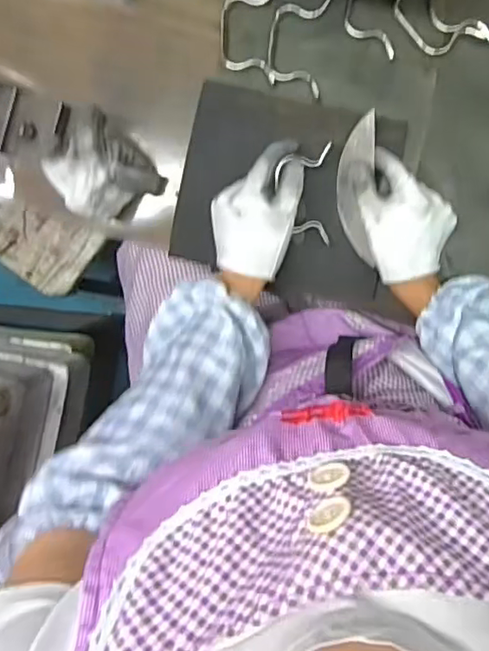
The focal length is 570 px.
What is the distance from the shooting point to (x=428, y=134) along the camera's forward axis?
0.521m

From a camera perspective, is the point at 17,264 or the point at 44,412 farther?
the point at 17,264

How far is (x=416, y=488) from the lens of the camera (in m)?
0.260

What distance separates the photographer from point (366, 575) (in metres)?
0.225

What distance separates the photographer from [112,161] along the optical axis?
51.4cm

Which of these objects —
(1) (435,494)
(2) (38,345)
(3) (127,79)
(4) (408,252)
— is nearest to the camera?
(1) (435,494)

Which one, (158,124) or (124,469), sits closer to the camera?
(124,469)

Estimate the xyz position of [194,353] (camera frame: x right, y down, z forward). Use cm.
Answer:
(-3.6, 1.8, 48.1)

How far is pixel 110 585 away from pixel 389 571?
0.125 meters

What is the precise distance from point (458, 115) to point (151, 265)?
380 millimetres

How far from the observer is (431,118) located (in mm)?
517

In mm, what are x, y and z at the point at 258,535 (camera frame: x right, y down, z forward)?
(9, 90, 271)

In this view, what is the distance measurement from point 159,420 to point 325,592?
0.242 meters

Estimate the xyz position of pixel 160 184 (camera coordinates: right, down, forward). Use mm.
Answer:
(-78, -143, 560)

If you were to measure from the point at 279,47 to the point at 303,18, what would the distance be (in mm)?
37

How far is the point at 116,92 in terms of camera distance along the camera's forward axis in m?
0.556

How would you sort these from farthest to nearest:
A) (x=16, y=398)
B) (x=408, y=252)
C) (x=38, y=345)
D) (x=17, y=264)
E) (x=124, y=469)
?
(x=17, y=264)
(x=38, y=345)
(x=16, y=398)
(x=408, y=252)
(x=124, y=469)

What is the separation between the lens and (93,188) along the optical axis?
1.675ft

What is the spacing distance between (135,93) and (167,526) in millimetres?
421

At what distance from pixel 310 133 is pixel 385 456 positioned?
355mm

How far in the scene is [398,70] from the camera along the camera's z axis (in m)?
0.511

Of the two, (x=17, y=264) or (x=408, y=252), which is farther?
(x=17, y=264)

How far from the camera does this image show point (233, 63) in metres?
0.532
